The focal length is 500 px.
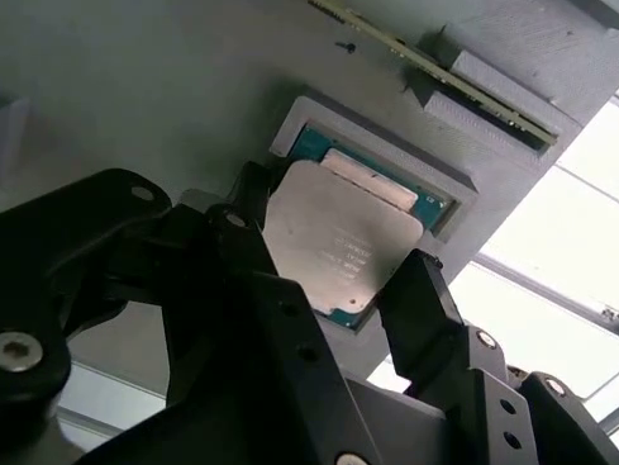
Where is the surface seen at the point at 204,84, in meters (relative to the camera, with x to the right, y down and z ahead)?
(-0.029, -0.041, 0.139)

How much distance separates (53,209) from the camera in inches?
3.52

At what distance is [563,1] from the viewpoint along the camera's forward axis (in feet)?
0.410

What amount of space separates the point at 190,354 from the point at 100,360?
0.111m

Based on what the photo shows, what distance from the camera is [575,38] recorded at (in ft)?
0.425

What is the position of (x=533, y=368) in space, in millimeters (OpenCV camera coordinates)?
(87, 53, 194)

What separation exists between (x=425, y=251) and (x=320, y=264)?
3.3 cm

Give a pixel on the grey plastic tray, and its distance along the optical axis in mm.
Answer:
[443,180], 139 mm

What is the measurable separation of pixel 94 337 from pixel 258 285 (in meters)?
0.122

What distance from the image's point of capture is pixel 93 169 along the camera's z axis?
0.502ft

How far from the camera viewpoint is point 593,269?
6.74 inches

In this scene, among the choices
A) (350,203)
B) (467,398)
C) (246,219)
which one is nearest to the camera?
(467,398)

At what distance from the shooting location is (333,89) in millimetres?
139

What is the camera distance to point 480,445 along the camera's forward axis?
8.0 centimetres

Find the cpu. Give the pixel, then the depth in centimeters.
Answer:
[336, 243], 14.6 centimeters

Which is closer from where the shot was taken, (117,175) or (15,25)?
(117,175)

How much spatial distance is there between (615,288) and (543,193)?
0.162 feet

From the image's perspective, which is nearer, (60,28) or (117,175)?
(117,175)

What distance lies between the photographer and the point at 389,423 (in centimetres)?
8.3
